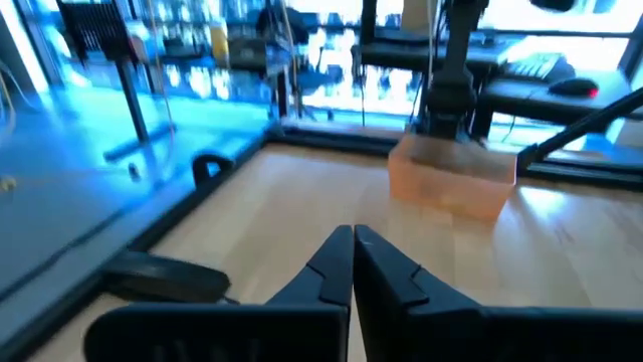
[INFO] farther of the orange bin at x=453, y=181 and pixel x=363, y=266: the orange bin at x=453, y=181
[INFO] pixel x=198, y=113 depth: 342.4 cm
[INFO] Euclidean distance pixel x=334, y=21 to the orange bin at x=453, y=181: 254.4 cm
[INFO] camera-to-pixel x=372, y=40 distance: 109.0 cm
